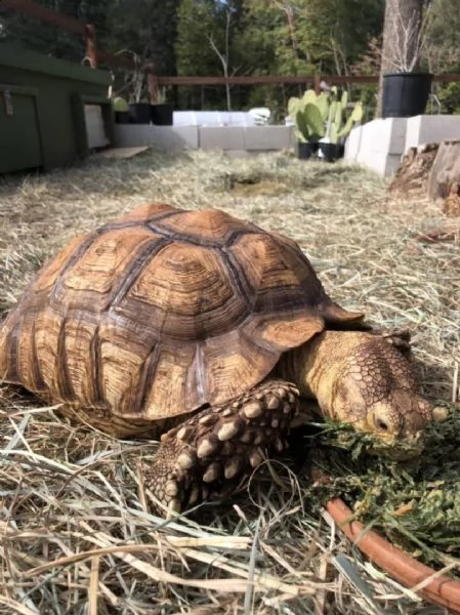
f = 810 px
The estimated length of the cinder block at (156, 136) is 0.43 m.
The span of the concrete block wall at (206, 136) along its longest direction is 0.93 m.
